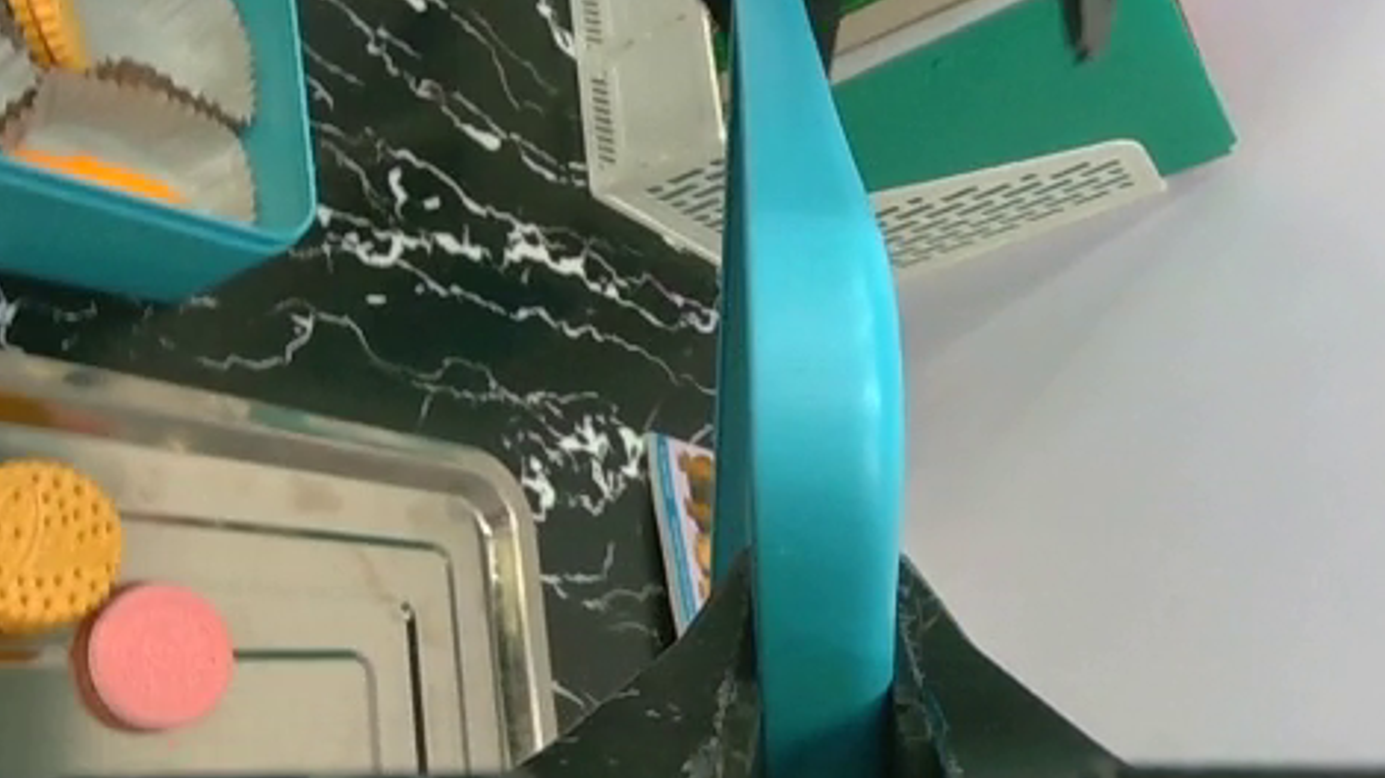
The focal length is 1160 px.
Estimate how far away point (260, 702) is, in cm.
38.0
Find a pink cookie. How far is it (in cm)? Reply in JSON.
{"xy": [157, 646], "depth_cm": 34.6}
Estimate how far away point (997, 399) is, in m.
0.787
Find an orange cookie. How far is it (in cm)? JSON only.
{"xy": [25, 540], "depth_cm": 31.6}
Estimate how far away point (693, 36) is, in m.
0.636
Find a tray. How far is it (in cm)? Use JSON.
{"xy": [366, 558], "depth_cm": 43.7}
